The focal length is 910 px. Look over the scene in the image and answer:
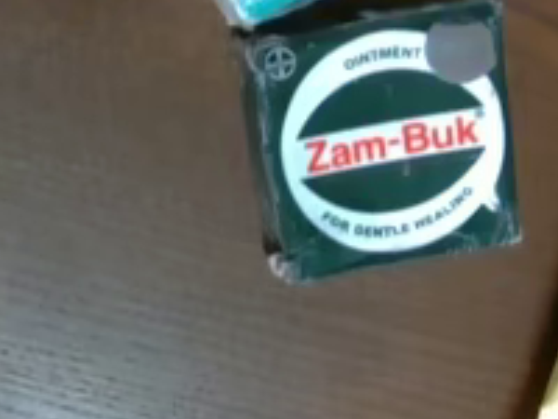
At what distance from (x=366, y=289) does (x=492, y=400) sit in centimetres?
5.3

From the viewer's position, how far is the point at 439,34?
0.227 meters

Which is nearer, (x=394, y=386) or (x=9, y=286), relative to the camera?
(x=9, y=286)

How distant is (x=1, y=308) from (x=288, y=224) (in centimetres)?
8.5

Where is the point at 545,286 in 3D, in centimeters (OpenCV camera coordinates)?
(7.5, 2.2, 27.6)

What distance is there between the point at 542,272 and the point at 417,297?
37mm

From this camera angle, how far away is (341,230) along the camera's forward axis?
0.233 meters

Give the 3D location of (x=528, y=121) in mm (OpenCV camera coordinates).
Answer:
(67, -25, 262)

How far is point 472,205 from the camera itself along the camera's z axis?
0.781 ft

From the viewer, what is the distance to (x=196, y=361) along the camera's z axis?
262 millimetres

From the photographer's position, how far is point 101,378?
0.846 feet

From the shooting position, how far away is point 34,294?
0.248 metres

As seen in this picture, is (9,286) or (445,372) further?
(445,372)

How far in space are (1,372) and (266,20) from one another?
0.403ft

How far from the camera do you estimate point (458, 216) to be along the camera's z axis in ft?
0.782

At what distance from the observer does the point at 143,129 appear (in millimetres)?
243

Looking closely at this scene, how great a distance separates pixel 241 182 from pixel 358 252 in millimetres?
39

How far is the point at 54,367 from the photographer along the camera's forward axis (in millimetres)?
254

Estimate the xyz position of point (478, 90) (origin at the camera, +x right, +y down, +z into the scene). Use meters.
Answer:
(0.048, -0.029, 0.231)

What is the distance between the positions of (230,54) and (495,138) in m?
0.070
